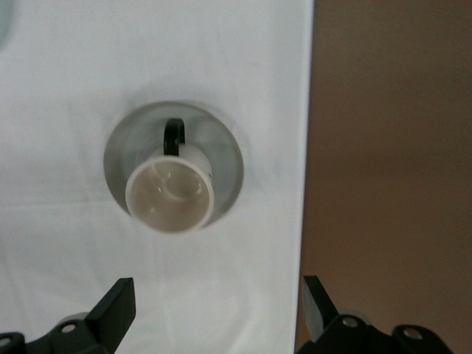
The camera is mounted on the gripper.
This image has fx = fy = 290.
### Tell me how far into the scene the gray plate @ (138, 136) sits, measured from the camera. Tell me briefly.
The gray plate @ (138, 136) sits about 36.7 centimetres away.

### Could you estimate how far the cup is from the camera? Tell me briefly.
It's 40.5 centimetres away.

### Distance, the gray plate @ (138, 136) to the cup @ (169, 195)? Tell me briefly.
Looks like 9.3 centimetres.

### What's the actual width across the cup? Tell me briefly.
Roughly 8.7 centimetres.

